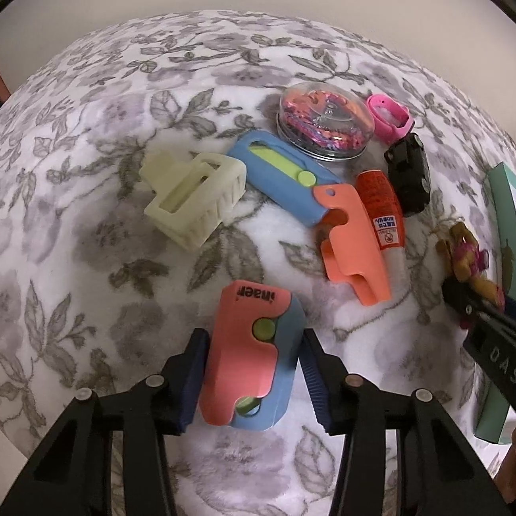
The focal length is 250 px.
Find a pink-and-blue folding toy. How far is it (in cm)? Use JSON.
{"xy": [248, 357], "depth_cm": 10.3}
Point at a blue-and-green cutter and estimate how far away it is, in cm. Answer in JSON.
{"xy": [284, 178], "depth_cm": 13.1}
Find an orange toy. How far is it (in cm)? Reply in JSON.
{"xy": [355, 246], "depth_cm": 11.7}
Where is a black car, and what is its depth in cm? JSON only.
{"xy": [409, 174], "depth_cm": 13.0}
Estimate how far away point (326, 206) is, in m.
0.12
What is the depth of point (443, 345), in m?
0.13
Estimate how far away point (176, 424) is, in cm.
6.4
